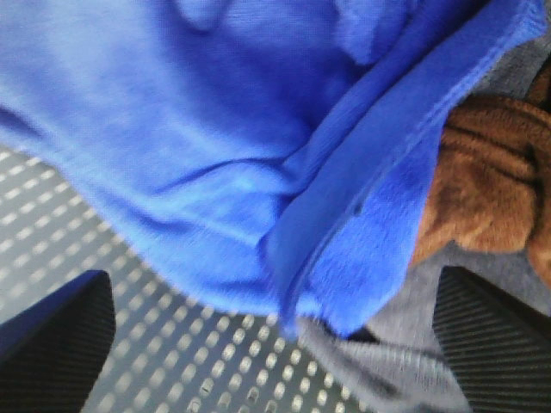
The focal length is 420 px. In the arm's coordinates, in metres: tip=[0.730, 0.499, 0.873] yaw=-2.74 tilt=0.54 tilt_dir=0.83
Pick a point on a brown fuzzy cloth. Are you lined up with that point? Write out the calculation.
Brown fuzzy cloth: at (491, 172)
Going straight down, the gripper lands at: (277, 293)
Gap right in the picture: about 0.046 m
Gap up in the picture: about 0.011 m
Picture right, in the arm's axes = (cos(yaw), sin(yaw)) = (cos(-2.74), sin(-2.74)) = (-0.920, -0.391)
Picture up, in the arm's axes = (-sin(yaw), cos(yaw)) = (0.391, -0.920)
Move = gap right * picture right + gap up * picture up = 0.046 * (-0.920, -0.391) + 0.011 * (0.391, -0.920) = (-0.038, -0.028) m
Target = tip + move = (0.730, 0.499) + (-0.038, -0.028) = (0.692, 0.471) m
Distance to move = sqrt((-0.038)^2 + (-0.028)^2) = 0.047 m
Lined up (within 0.02 m)? 0.047 >= 0.02, so no
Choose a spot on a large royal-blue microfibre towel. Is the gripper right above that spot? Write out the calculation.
Large royal-blue microfibre towel: at (216, 130)
Going straight down, the gripper lands at: (277, 293)
Gap right in the picture: about -0.057 m
Gap up in the picture: about 0.016 m
Picture right, in the arm's axes = (cos(yaw), sin(yaw)) = (cos(-2.74), sin(-2.74)) = (-0.920, -0.391)
Picture up, in the arm's axes = (-sin(yaw), cos(yaw)) = (0.391, -0.920)
Move = gap right * picture right + gap up * picture up = -0.057 * (-0.920, -0.391) + 0.016 * (0.391, -0.920) = (0.059, 0.008) m
Target = tip + move = (0.730, 0.499) + (0.059, 0.008) = (0.789, 0.507) m
Distance to move = sqrt(0.059^2 + 0.008^2) = 0.060 m
Lined up (within 0.02 m)? 0.060 >= 0.02, so no
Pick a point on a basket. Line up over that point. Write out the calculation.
Basket: at (172, 343)
Going straight down, the gripper lands at: (277, 293)
Gap right in the picture: about -0.062 m
Gap up in the picture: about -0.082 m
Picture right, in the arm's axes = (cos(yaw), sin(yaw)) = (cos(-2.74), sin(-2.74)) = (-0.920, -0.391)
Picture up, in the arm's axes = (-sin(yaw), cos(yaw)) = (0.391, -0.920)
Move = gap right * picture right + gap up * picture up = -0.062 * (-0.920, -0.391) + (-0.082) * (0.391, -0.920) = (0.025, 0.100) m
Target = tip + move = (0.730, 0.499) + (0.025, 0.100) = (0.755, 0.599) m
Distance to move = sqrt(0.025^2 + 0.100^2) = 0.103 m
Already lined up (within 0.02 m)? 0.103 >= 0.02, so no
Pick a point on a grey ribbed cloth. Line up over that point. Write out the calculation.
Grey ribbed cloth: at (387, 362)
Going straight down, the gripper lands at: (277, 293)
Gap right in the picture: about 0.030 m
Gap up in the picture: about -0.077 m
Picture right, in the arm's axes = (cos(yaw), sin(yaw)) = (cos(-2.74), sin(-2.74)) = (-0.920, -0.391)
Picture up, in the arm's axes = (-sin(yaw), cos(yaw)) = (0.391, -0.920)
Move = gap right * picture right + gap up * picture up = 0.030 * (-0.920, -0.391) + (-0.077) * (0.391, -0.920) = (-0.058, 0.059) m
Target = tip + move = (0.730, 0.499) + (-0.058, 0.059) = (0.672, 0.558) m
Distance to move = sqrt((-0.058)^2 + 0.059^2) = 0.083 m
Already lined up (within 0.02 m)? 0.083 >= 0.02, so no
